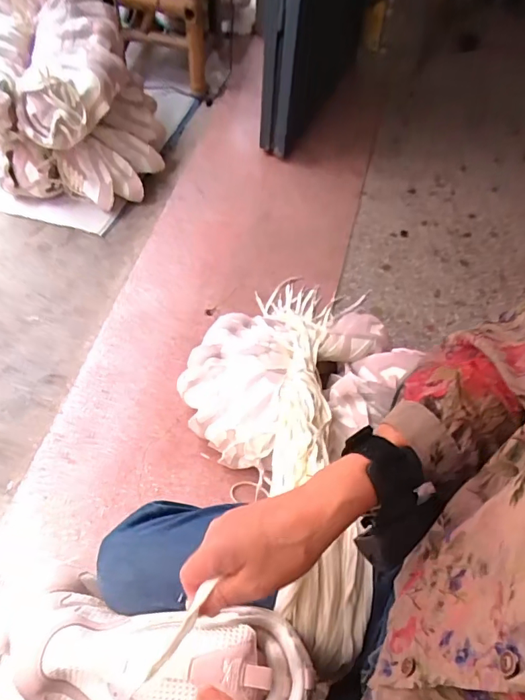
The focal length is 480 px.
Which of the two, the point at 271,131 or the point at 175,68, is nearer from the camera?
the point at 271,131

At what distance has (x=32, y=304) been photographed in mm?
1224

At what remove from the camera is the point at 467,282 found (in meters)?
1.343

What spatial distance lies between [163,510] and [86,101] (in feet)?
3.722

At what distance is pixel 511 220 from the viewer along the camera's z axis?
1.533 meters

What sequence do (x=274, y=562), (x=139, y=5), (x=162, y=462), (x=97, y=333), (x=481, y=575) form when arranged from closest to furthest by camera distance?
(x=481, y=575)
(x=274, y=562)
(x=162, y=462)
(x=97, y=333)
(x=139, y=5)

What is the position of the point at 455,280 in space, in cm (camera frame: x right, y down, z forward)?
(52.0, -16.6, 134.3)

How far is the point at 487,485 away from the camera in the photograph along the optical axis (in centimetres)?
30.0

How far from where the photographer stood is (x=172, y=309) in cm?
122.0

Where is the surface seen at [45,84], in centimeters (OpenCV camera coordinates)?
(-48.0, -56.3, 124.6)

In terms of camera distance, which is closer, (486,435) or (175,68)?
(486,435)

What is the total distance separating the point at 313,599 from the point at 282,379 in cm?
52.8

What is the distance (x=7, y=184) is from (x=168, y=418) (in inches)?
32.20

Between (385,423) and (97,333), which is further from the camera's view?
(97,333)

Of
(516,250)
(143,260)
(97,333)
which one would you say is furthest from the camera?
(516,250)

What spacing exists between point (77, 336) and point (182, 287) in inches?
11.19

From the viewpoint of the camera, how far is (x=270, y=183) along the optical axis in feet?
5.035

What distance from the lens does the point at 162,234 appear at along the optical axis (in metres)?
1.369

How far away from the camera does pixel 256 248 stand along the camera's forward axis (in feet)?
4.523

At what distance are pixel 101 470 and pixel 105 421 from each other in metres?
0.112

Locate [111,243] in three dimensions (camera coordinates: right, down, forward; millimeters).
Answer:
(-397, -254, 1376)

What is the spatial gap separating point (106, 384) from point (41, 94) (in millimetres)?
685

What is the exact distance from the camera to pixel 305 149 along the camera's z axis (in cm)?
157.5
